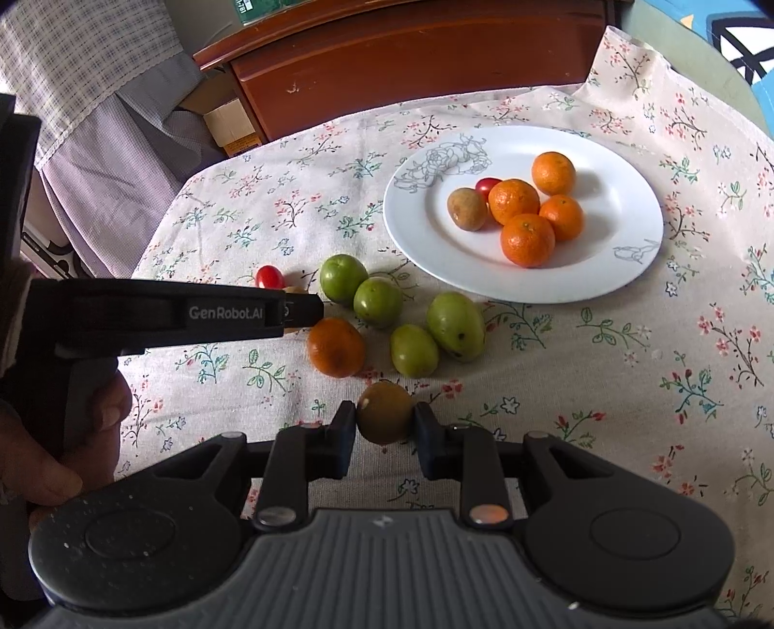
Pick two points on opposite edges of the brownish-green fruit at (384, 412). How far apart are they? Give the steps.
Physical size: about 2.5 cm
Edge pixels: (378, 444), (390, 382)
Apparent size = sqrt((390 - 378)^2 + (444 - 382)^2) = 63 px
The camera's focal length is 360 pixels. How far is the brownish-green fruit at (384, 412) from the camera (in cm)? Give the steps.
Depth = focal length * physical size / apparent size = 360 * 2.5 / 63 = 14.3 cm
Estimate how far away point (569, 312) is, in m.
0.183
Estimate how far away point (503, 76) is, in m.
0.318
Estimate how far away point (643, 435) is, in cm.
13.3
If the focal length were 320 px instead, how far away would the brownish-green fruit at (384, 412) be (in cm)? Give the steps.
Depth = focal length * physical size / apparent size = 320 * 2.5 / 63 = 12.7 cm
